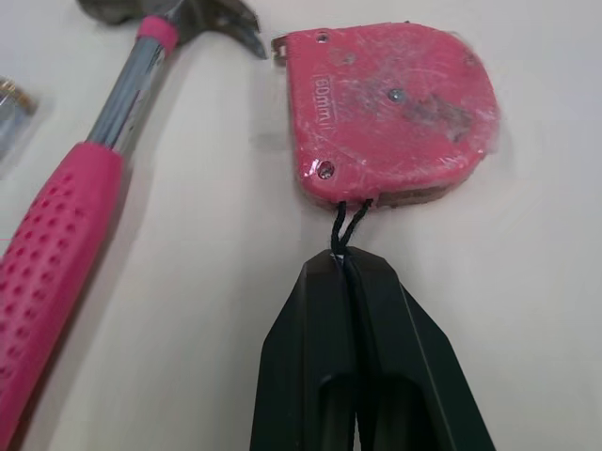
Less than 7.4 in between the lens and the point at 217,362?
Yes
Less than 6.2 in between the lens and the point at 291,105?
Yes
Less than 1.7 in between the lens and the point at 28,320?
No
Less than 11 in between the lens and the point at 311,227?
Yes
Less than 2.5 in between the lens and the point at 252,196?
No
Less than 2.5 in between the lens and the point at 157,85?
No
